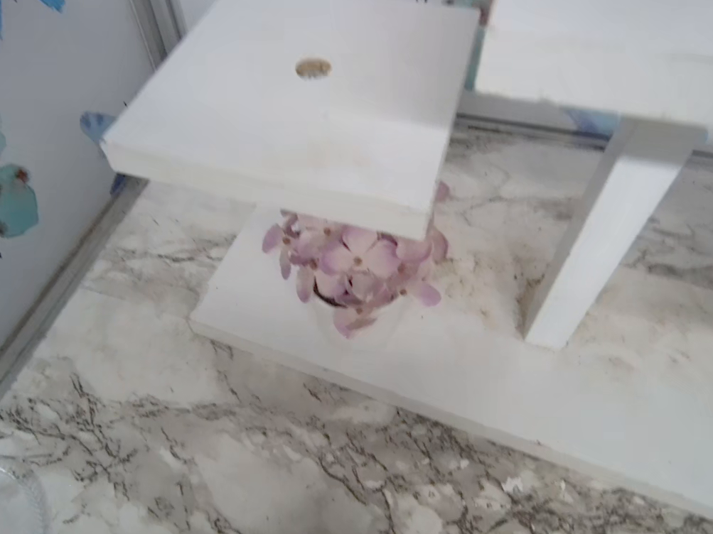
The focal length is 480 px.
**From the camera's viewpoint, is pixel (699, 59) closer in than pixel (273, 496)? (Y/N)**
Y.

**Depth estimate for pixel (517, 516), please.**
Somewhere near 274 mm.

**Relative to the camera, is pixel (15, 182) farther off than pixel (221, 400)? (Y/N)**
Y.

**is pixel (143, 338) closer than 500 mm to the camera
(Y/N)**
Y.

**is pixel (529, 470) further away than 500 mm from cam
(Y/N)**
N.

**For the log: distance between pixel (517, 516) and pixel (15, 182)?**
About 444 mm, straight-line.

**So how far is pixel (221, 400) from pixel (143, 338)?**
My estimate is 79 mm.

